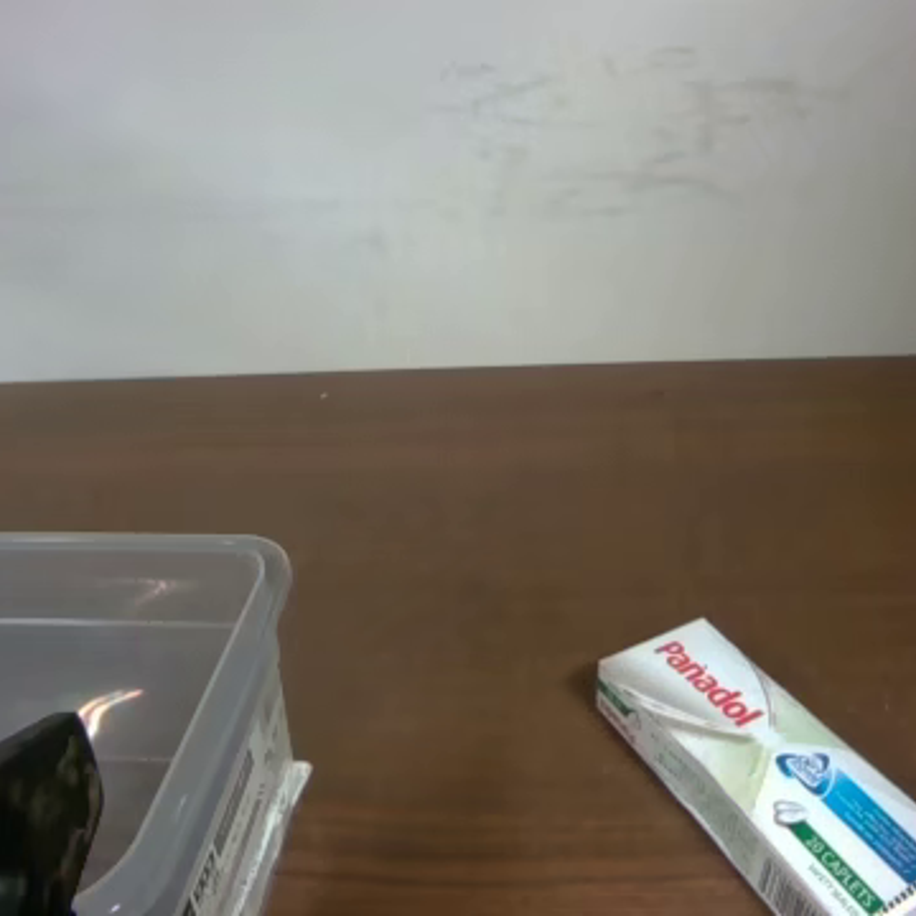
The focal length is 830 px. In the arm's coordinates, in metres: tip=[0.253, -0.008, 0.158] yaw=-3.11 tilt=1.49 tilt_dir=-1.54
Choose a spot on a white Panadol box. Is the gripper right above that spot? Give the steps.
White Panadol box: at (833, 843)
Going straight down, the gripper lands: below the picture
Offset right in the picture ≈ 0.094 m
Offset up in the picture ≈ 0.087 m
Picture right, in the arm's axes = (cos(yaw), sin(yaw)) = (cos(-3.11), sin(-3.11)) = (-1.000, -0.032)
Picture up, in the arm's axes = (-sin(yaw), cos(yaw)) = (0.032, -1.000)
Move = offset right × picture right + offset up × picture up = 0.094 × (-1.000, -0.032) + 0.087 × (0.032, -1.000) = (-0.091, -0.090) m
Target = tip + move = (0.253, -0.008) + (-0.091, -0.090) = (0.162, -0.098) m
Distance to move = √((-0.091)² + (-0.090)²) = 0.128 m
Lined up (within 0.02 m)? 0.128 ≥ 0.02, so no
